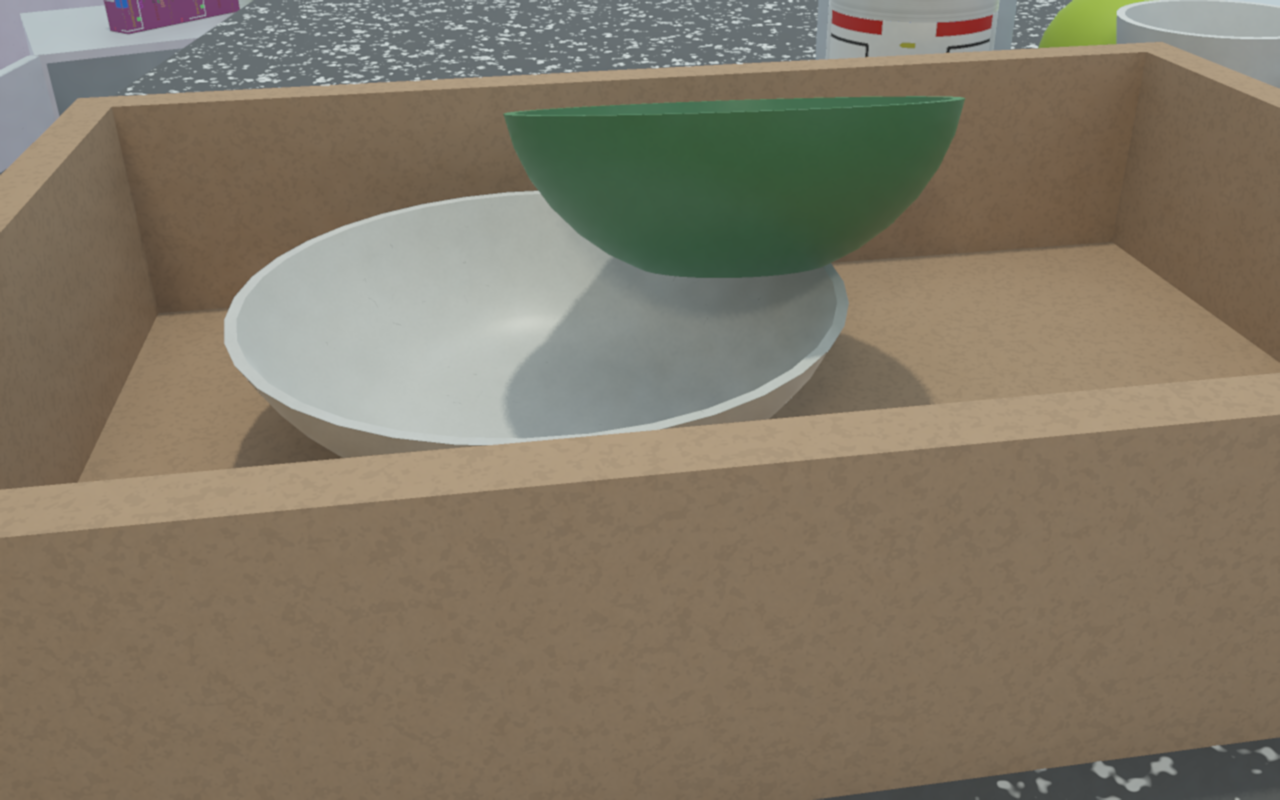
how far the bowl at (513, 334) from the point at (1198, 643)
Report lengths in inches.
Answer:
9 inches
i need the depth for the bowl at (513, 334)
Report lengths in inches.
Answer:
15 inches
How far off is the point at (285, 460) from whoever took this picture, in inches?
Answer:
13 inches
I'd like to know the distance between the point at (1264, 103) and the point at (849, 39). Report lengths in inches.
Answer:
6 inches
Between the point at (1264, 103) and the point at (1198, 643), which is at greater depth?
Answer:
the point at (1264, 103)
